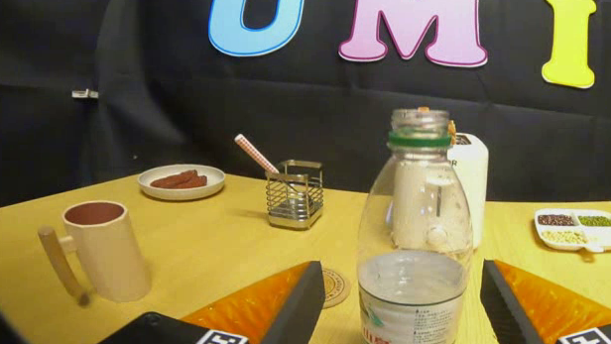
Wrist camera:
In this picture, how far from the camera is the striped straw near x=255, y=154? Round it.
0.49 m.
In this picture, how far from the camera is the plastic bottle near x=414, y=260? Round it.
0.14 m.
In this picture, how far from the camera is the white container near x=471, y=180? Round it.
0.36 m.
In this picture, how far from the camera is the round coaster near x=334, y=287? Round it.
0.33 m.
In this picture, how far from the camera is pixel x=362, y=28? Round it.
0.68 m.
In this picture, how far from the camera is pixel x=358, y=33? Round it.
0.68 m.
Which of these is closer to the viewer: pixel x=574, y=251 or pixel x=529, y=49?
Pixel x=574, y=251.
